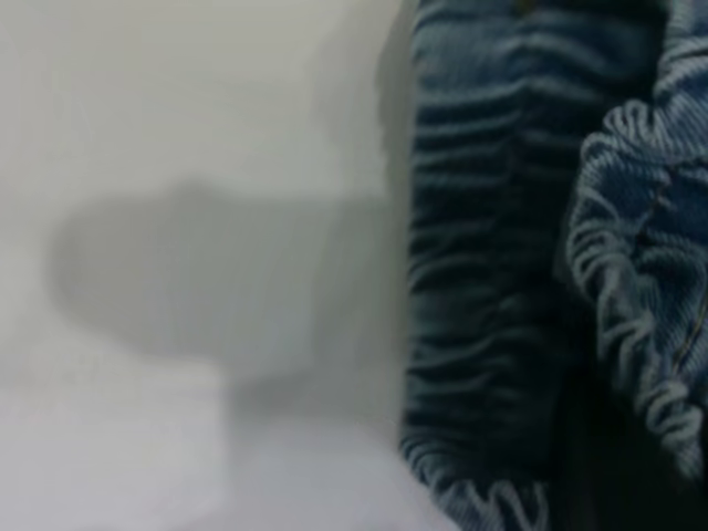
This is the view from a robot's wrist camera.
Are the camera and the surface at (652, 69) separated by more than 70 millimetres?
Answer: Yes
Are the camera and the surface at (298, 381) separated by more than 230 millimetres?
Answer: No
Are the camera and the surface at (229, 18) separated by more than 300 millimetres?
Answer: No
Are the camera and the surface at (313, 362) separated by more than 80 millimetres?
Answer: Yes
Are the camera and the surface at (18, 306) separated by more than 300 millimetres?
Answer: No
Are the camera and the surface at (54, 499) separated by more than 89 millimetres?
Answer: Yes
